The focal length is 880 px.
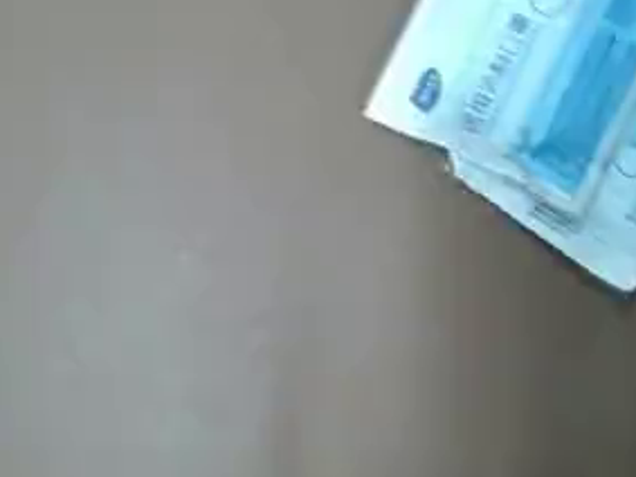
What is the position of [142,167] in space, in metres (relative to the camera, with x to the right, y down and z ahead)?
(-0.110, -0.045, 0.555)

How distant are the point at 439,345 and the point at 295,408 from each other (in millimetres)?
104

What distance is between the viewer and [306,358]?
573mm

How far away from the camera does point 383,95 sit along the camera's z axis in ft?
1.777

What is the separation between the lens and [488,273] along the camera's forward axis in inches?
22.12

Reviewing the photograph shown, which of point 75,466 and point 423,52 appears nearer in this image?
point 423,52

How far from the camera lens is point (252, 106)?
548mm

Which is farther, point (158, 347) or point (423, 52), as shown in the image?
point (158, 347)

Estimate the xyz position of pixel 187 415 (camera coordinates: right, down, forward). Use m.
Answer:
(-0.086, 0.117, 0.580)

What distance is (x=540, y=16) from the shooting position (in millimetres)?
516

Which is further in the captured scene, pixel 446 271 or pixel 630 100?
pixel 446 271

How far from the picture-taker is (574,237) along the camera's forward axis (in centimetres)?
54.8

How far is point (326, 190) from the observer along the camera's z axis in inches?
21.87

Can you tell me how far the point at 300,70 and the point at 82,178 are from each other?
0.505 feet

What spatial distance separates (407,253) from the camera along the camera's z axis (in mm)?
561

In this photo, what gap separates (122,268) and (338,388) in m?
0.160

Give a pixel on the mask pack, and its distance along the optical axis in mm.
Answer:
(607, 104), 520 mm

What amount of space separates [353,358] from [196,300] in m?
0.109
